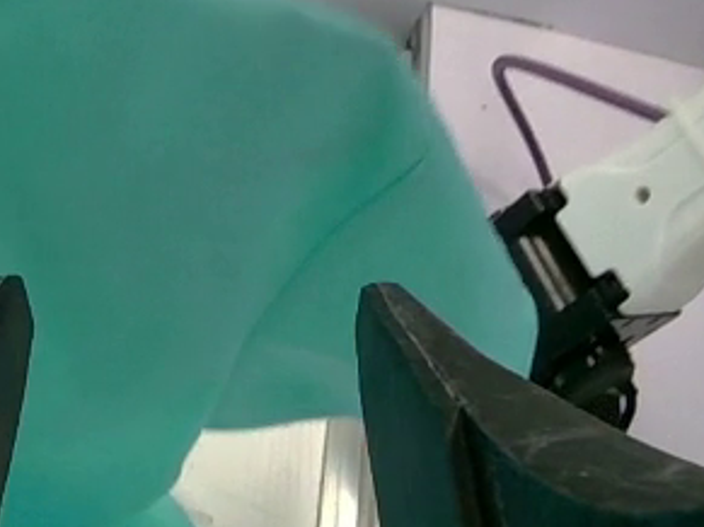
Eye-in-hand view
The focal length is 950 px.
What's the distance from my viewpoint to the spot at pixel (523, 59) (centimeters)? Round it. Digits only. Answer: 69
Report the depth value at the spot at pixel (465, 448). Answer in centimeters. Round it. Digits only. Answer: 9
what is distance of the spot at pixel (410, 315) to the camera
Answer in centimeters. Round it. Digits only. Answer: 13
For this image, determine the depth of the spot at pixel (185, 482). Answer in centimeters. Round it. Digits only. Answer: 47
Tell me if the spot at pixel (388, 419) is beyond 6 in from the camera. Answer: No
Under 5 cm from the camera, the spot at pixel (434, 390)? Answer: No
